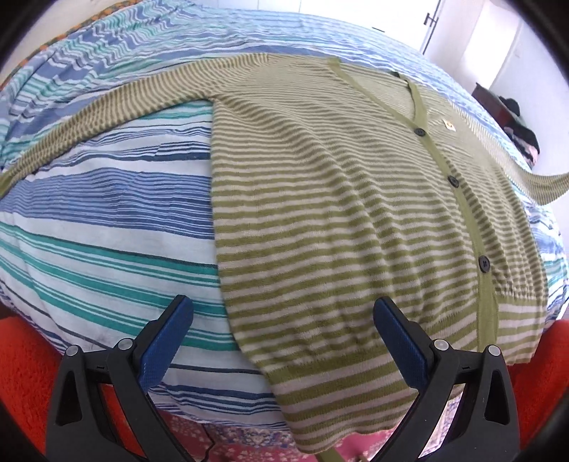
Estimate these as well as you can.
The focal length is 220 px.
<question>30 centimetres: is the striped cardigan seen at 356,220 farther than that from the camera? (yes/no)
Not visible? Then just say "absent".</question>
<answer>no</answer>
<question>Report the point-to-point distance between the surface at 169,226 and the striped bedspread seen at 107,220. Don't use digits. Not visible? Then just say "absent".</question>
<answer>five centimetres</answer>
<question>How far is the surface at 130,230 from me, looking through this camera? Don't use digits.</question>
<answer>eleven centimetres</answer>
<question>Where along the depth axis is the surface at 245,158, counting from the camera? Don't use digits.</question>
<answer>fourteen centimetres</answer>
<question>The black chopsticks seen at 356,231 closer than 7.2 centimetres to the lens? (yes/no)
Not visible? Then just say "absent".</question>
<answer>absent</answer>
